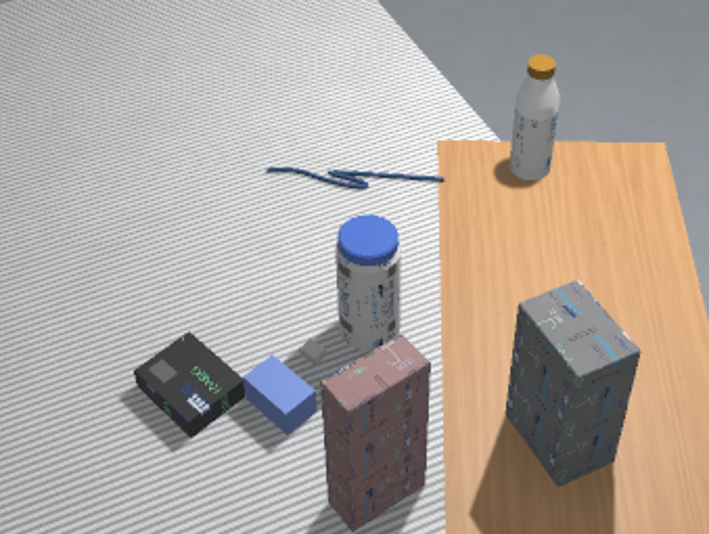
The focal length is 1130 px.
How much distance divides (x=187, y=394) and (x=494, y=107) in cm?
175.5

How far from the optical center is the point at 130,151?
4.620 feet

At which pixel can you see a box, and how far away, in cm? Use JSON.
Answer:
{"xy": [569, 382], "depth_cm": 97.3}

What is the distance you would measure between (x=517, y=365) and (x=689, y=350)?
0.740 ft

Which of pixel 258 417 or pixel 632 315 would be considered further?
pixel 632 315

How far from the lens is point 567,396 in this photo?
987 mm

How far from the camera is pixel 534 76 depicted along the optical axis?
1.259 metres

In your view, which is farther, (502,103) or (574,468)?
(502,103)

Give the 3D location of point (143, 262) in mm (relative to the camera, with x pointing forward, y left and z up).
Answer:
(1278, 240, 4)

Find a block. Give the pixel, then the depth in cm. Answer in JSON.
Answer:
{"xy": [281, 394], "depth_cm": 110.7}

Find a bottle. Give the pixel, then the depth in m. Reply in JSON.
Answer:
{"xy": [536, 120], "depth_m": 1.290}

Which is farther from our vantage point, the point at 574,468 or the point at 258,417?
the point at 258,417

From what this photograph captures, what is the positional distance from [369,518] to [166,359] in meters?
0.263

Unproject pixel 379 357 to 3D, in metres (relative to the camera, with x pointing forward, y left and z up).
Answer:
(0.949, -0.020, -0.074)

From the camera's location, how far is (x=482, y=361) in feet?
3.860

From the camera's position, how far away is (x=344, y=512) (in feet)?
3.411

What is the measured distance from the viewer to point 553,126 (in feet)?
4.289

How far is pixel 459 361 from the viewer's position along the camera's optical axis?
1177mm

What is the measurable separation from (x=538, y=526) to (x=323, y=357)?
27.4 centimetres

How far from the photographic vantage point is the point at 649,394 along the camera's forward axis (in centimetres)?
114.6
